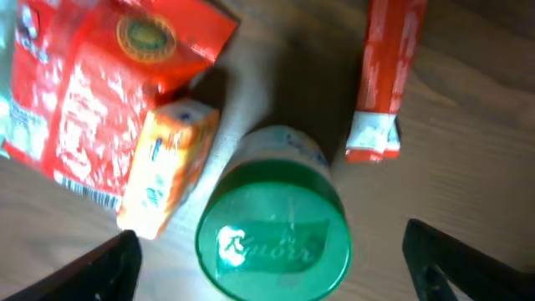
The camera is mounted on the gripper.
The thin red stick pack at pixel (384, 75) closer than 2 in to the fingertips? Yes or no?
no

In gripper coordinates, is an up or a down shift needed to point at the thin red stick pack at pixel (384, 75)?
up

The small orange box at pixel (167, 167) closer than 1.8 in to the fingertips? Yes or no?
no

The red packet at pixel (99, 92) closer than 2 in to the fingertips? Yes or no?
no

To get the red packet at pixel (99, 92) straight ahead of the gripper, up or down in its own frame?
up

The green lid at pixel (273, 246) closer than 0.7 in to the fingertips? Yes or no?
yes

